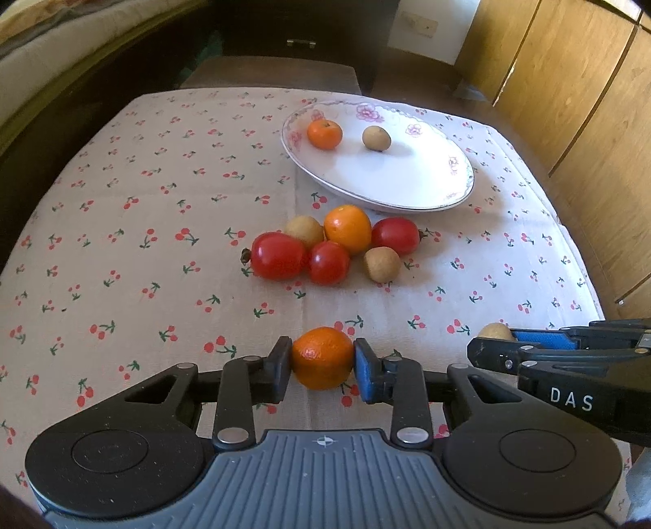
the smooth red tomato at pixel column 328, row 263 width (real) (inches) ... 1.0
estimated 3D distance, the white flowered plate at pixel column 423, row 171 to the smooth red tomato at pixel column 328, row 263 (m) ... 0.171
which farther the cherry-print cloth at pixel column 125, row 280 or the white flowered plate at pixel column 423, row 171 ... white flowered plate
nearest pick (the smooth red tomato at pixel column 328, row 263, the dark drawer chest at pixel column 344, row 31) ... smooth red tomato
